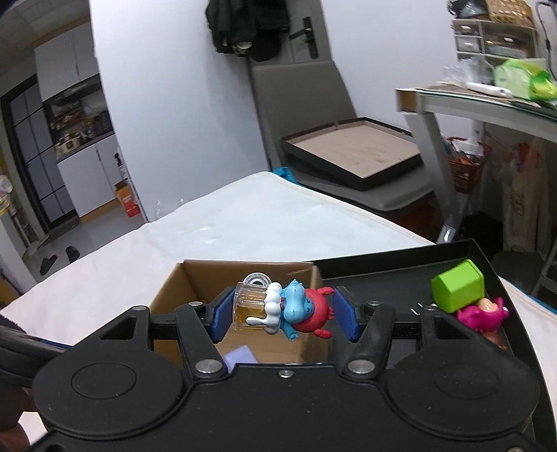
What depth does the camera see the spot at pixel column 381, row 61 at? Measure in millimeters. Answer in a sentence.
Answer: The spot at pixel column 381, row 61 sits 734 mm from the camera.
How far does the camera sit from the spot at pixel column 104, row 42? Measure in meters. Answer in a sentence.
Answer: The camera is separated from the spot at pixel column 104, row 42 by 0.894 m.
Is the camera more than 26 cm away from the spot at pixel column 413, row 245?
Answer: yes
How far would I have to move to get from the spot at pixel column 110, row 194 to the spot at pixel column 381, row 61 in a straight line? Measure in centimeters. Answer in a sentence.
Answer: The spot at pixel column 381, row 61 lies at a distance from the spot at pixel column 110, row 194 of about 259.4 cm.
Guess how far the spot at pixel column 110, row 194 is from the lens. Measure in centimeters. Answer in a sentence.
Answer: From the lens, the spot at pixel column 110, row 194 is about 219.6 cm away.
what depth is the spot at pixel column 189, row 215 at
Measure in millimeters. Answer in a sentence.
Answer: The camera sees the spot at pixel column 189, row 215 at a depth of 623 mm.
